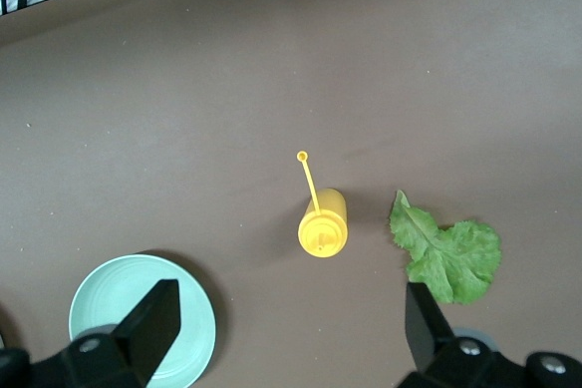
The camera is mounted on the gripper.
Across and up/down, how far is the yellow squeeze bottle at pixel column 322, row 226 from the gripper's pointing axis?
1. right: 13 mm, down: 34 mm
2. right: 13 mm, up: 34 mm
1
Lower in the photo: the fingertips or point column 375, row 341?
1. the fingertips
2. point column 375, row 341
2
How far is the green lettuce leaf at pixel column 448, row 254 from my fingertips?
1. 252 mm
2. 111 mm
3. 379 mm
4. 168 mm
3
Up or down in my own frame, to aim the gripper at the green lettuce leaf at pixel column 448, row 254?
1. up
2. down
2
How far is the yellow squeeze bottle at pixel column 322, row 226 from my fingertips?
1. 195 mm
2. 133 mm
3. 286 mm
1
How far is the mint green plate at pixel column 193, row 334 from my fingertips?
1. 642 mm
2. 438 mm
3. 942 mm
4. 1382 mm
2
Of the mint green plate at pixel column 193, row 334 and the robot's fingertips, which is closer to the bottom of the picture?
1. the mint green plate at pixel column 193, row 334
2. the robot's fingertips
1
